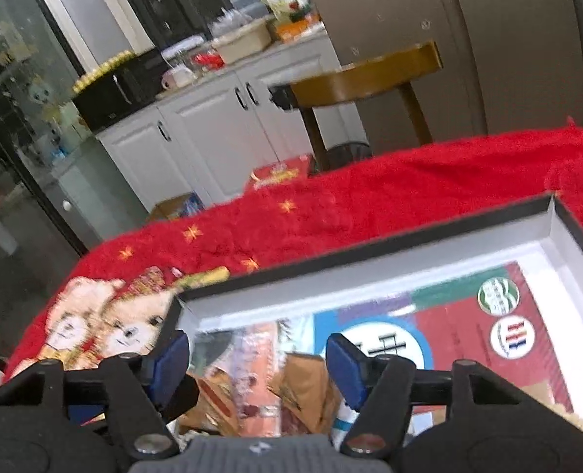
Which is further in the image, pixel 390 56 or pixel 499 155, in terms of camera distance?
pixel 390 56

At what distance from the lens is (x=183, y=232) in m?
0.478

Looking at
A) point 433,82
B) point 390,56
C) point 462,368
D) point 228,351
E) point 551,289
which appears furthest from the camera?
point 433,82

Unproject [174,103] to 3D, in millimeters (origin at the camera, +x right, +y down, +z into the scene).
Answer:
(-560, -659, 1644)

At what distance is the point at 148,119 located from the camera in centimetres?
171.2

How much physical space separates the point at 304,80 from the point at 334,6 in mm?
347

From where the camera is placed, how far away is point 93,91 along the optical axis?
5.340ft

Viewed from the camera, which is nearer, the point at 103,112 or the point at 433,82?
the point at 433,82

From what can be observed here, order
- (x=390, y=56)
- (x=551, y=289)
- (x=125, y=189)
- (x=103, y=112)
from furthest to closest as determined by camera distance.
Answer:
(x=125, y=189), (x=103, y=112), (x=390, y=56), (x=551, y=289)

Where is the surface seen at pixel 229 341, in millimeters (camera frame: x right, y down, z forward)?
(-49, 85, 283)

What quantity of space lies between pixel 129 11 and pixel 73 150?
91.6cm

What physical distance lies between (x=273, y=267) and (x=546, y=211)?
21.8 centimetres

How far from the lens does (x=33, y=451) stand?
0.042 meters

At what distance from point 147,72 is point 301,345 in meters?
1.883

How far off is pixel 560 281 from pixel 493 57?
112.4 cm

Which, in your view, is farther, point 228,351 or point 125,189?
point 125,189

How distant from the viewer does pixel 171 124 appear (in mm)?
1715

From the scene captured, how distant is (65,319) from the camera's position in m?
0.427

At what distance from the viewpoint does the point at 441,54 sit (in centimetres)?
103.0

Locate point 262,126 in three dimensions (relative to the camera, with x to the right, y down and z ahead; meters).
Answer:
(-0.132, -0.523, 1.676)

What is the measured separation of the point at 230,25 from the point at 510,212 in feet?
5.298

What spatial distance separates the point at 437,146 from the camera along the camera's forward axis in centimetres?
39.4

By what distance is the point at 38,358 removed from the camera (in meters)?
0.376
